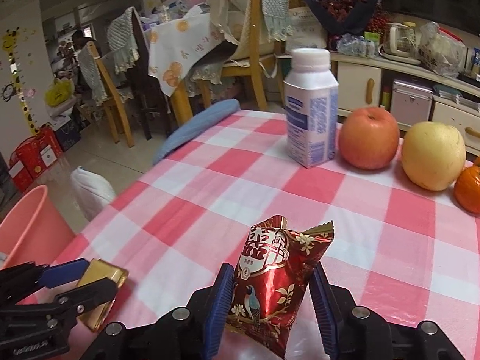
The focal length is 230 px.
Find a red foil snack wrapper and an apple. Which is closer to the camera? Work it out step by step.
Red foil snack wrapper: pixel (279, 258), depth ≈ 10.7 cm
Apple: pixel (368, 141), depth ≈ 22.9 cm
Comparison: 10.7 < 22.9
Answer: red foil snack wrapper
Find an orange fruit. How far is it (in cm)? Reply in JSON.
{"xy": [473, 190], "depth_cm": 18.2}
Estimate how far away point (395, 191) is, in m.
0.233
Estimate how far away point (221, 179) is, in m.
0.273
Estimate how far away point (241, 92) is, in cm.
171.3
